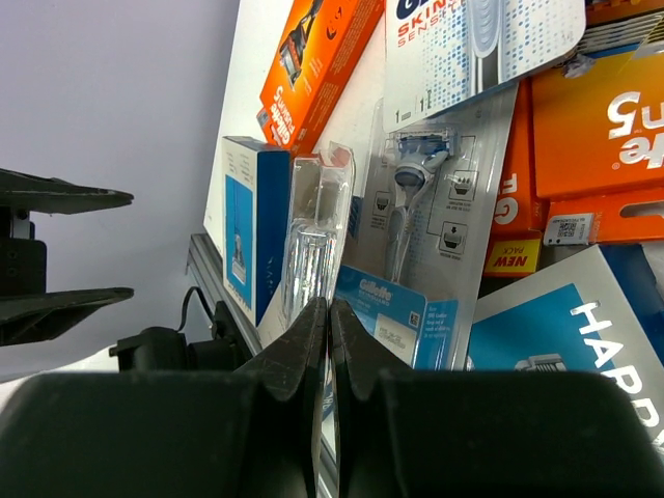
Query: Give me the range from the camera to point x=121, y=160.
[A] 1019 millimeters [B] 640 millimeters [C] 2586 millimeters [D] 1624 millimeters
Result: [B]
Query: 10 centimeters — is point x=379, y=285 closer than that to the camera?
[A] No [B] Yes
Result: [A]
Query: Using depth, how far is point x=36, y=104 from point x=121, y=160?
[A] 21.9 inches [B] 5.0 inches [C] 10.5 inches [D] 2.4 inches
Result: [B]
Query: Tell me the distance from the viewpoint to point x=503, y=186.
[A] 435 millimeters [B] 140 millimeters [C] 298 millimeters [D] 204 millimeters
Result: [D]
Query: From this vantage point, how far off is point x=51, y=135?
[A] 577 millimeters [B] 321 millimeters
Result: [A]
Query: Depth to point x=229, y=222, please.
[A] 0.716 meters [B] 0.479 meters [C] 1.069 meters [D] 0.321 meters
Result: [B]
